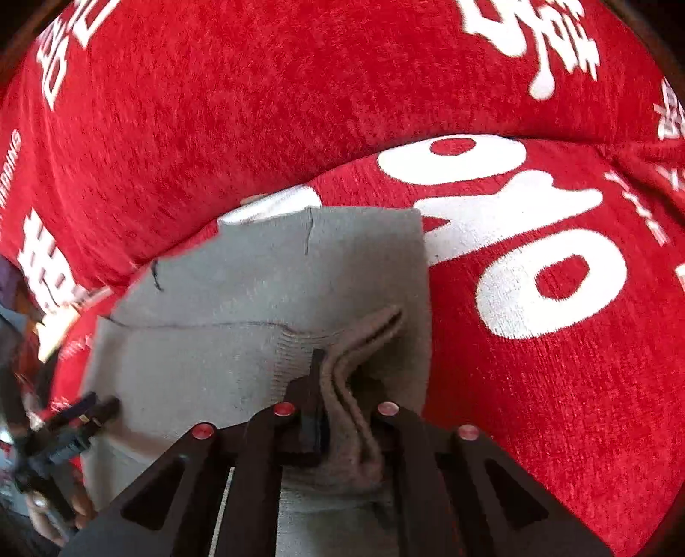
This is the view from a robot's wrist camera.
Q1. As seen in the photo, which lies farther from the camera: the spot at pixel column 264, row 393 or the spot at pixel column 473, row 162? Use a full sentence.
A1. Of the pair the spot at pixel column 264, row 393 and the spot at pixel column 473, row 162, the one farther out is the spot at pixel column 473, row 162.

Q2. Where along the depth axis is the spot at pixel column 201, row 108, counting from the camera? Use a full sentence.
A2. Looking through the camera, the spot at pixel column 201, row 108 is about 15.1cm away.

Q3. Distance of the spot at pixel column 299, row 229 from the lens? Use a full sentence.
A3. The spot at pixel column 299, row 229 lies at roughly 18.7cm from the camera.

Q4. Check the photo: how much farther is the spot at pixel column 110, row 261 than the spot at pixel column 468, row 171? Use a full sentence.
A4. From the viewpoint, the spot at pixel column 110, row 261 is farther than the spot at pixel column 468, row 171 by approximately 12.9cm.

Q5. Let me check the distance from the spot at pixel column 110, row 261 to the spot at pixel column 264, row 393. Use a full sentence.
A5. Measured point to point, the spot at pixel column 110, row 261 and the spot at pixel column 264, row 393 are 37.4cm apart.

